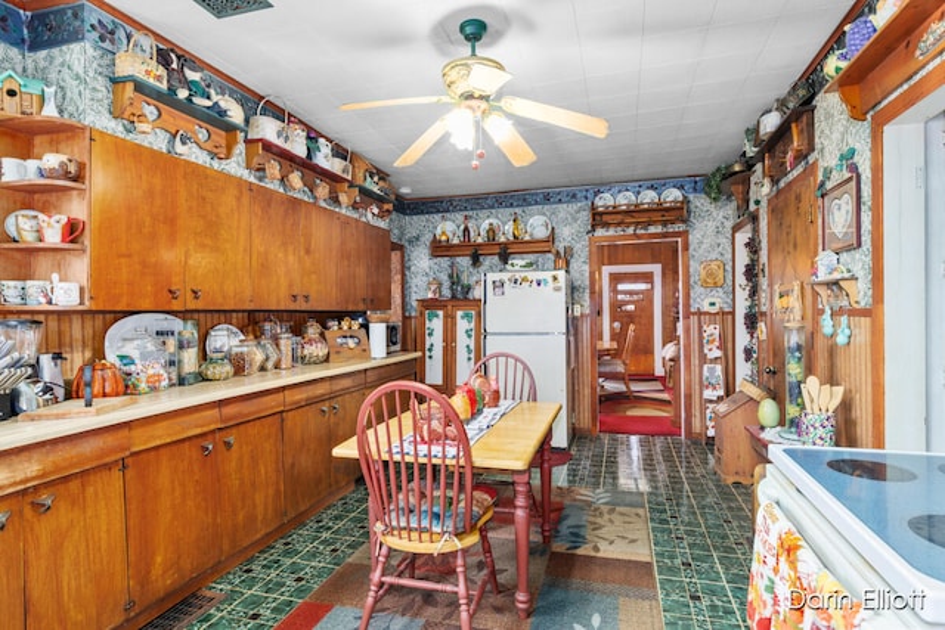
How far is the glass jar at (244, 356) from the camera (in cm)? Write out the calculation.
Opposite edges: (246, 340), (246, 375)
Physical span ≈ 22.0 cm
Apparent span = 375 − 340 = 35 px
Focal length ≈ 500 px
Distance from the camera = focal length × physical span / apparent span = 500 × 22.0 / 35 = 314.3 cm
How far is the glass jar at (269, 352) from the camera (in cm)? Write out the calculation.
Opposite edges: (267, 338), (270, 370)
Physical span ≈ 21.7 cm
Apparent span = √((270 − 267)² + (370 − 338)²) = 32 px
Distance from the camera = focal length × physical span / apparent span = 500 × 21.7 / 32 = 339.1 cm
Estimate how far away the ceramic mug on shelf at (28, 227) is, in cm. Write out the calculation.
Opposite edges: (28, 212), (28, 242)
Physical span ≈ 12.5 cm
Apparent span = 242 − 212 = 30 px
Distance from the camera = focal length × physical span / apparent span = 500 × 12.5 / 30 = 208.3 cm
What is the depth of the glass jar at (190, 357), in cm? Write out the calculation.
Opposite edges: (186, 320), (189, 384)
Physical span ≈ 35.2 cm
Apparent span = √((189 − 186)² + (384 − 320)²) = 64 px
Distance from the camera = focal length × physical span / apparent span = 500 × 35.2 / 64 = 275.0 cm
